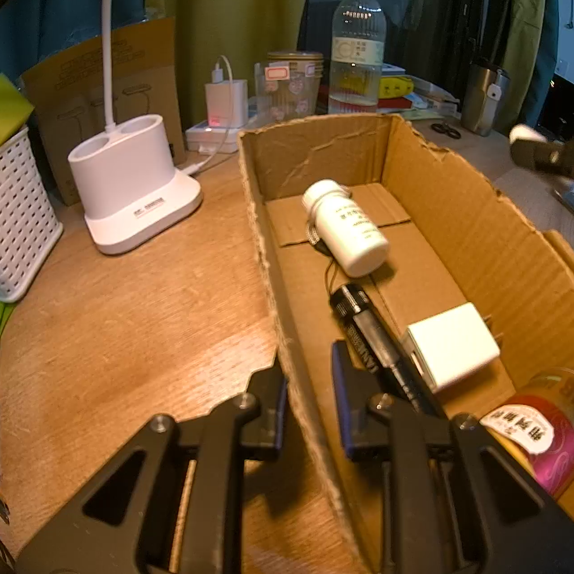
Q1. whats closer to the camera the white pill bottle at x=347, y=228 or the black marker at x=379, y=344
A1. It looks like the black marker is nearer.

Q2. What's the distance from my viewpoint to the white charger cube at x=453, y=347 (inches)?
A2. Estimated at 4.5 in.

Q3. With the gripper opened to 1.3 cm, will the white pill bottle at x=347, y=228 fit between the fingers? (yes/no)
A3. No

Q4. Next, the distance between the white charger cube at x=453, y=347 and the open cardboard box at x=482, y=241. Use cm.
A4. About 6.7 cm, straight-line.

